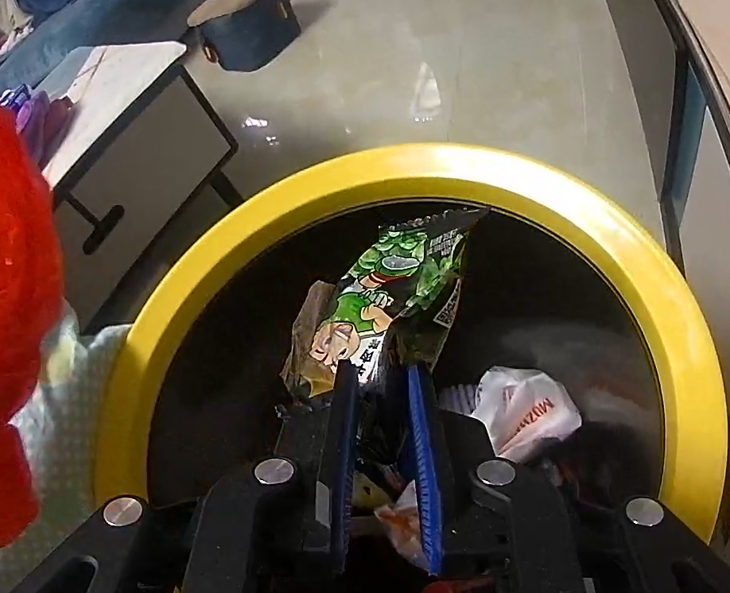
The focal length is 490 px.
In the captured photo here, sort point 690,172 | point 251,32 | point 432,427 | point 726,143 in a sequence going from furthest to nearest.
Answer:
point 251,32 → point 690,172 → point 726,143 → point 432,427

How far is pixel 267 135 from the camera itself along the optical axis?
1194mm

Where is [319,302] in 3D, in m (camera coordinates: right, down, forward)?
(-0.014, 0.002, 0.154)

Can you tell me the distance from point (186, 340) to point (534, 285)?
0.184 m

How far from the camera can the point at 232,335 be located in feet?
0.882

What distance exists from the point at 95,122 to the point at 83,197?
0.416 feet

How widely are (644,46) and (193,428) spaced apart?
0.685m

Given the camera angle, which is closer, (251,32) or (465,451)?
(465,451)

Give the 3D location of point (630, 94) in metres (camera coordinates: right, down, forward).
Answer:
(0.561, -0.417, 0.857)

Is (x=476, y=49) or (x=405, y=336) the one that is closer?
(x=405, y=336)

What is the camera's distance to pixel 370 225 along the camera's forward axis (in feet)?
0.833

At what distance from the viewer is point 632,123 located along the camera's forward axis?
81.9 centimetres

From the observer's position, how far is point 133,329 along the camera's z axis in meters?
0.239

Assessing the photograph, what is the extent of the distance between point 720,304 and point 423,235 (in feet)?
1.161

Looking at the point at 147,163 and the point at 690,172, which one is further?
the point at 147,163

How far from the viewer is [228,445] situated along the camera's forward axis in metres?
0.278

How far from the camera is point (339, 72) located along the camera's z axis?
123.6 cm

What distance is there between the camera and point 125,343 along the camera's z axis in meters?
0.235

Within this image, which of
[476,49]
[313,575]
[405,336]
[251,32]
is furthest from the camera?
[251,32]

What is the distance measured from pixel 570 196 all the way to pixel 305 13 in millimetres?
1702

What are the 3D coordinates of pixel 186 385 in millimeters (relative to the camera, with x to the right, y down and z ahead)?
(-97, 49, 251)

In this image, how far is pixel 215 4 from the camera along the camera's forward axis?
131.2 centimetres

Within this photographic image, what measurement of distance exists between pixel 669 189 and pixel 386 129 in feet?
2.188
